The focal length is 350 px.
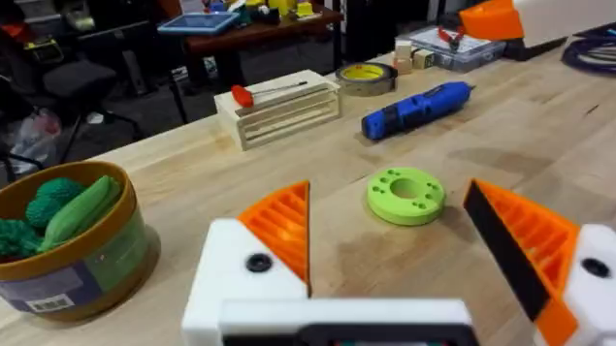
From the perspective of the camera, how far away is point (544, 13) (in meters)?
0.22

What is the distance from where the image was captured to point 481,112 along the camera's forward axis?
580 millimetres

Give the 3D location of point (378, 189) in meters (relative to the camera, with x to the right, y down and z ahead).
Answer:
(0.085, 0.020, 0.422)

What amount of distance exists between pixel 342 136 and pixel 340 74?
194 millimetres

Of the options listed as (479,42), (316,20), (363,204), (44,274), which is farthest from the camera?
(316,20)

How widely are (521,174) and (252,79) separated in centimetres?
274.0

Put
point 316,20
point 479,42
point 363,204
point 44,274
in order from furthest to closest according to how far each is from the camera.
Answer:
point 316,20
point 479,42
point 363,204
point 44,274

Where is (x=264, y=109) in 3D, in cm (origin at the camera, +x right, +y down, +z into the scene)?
(-6.9, -10.1, 56.1)

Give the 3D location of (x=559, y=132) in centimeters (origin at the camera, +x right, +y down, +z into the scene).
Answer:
(36.7, -5.9, 51.9)

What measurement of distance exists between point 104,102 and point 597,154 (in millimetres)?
3306

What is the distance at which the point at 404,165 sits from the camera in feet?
1.59

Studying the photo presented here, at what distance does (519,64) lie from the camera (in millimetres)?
720

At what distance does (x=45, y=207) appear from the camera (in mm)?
323

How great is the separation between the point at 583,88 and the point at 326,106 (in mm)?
450

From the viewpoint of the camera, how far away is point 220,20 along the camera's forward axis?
4.903 ft

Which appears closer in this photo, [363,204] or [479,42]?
[363,204]

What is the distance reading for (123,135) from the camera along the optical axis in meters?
2.48

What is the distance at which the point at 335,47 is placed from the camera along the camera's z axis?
9.150 ft

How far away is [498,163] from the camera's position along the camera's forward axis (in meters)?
0.47

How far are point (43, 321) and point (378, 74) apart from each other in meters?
0.63

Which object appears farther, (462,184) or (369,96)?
(369,96)

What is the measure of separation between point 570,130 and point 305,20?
1.21 m

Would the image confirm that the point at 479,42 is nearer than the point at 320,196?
No
